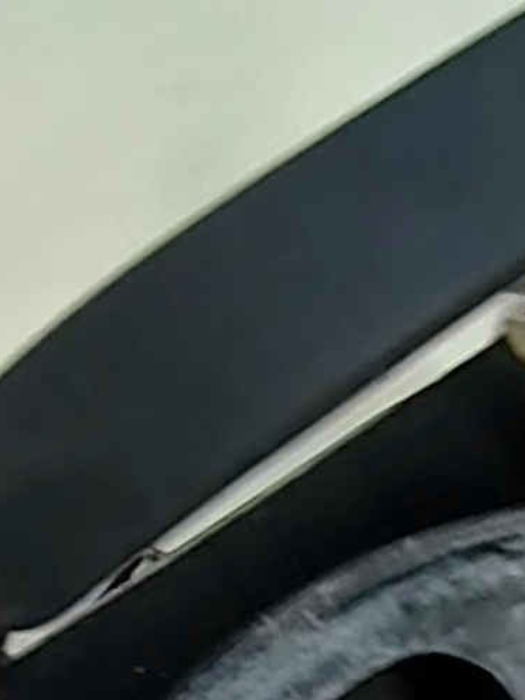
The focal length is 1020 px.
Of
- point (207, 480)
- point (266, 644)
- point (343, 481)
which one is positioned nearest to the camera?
point (207, 480)

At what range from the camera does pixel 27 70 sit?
982 mm

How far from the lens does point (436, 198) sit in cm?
19.1

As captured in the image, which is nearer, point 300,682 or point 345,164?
point 345,164

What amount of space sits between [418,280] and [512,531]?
0.145m

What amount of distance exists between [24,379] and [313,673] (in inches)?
6.07

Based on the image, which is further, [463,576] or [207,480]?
[463,576]

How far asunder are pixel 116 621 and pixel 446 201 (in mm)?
228

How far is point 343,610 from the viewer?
0.988ft

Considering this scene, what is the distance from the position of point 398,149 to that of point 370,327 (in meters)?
0.036

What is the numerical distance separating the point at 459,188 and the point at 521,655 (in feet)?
0.562

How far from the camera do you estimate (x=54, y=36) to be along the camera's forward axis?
986 millimetres

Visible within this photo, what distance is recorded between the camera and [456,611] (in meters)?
0.313

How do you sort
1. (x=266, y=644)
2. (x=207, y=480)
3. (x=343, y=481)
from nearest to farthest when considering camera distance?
(x=207, y=480), (x=266, y=644), (x=343, y=481)

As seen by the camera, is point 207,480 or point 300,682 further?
point 300,682

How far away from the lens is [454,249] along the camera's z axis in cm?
18.8

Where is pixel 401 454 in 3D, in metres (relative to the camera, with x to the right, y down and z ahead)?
(0.054, 0.041, 0.415)

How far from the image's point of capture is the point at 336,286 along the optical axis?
18.3 centimetres

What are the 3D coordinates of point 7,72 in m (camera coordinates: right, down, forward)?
(-0.254, -0.277, 0.985)

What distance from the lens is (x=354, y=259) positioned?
0.184 metres

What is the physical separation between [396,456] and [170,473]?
0.244 m

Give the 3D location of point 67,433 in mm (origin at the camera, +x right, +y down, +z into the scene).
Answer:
(-37, 16, 190)

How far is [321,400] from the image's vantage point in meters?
0.189
